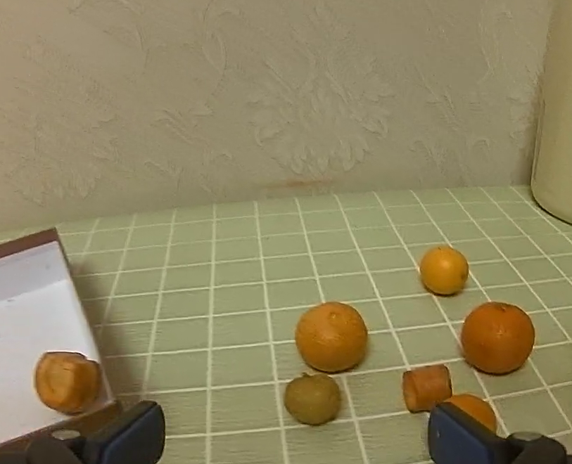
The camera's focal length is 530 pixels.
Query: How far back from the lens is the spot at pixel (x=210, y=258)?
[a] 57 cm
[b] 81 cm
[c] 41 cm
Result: c
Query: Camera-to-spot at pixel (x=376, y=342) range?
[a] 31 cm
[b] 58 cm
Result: a
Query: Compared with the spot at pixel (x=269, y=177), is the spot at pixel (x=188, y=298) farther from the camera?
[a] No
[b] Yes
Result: a
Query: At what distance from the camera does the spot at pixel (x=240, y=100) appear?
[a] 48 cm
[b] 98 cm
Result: a
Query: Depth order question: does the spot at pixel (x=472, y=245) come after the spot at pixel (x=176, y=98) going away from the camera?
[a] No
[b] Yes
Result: a
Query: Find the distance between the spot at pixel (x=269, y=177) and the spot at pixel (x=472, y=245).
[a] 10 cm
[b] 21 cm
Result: b
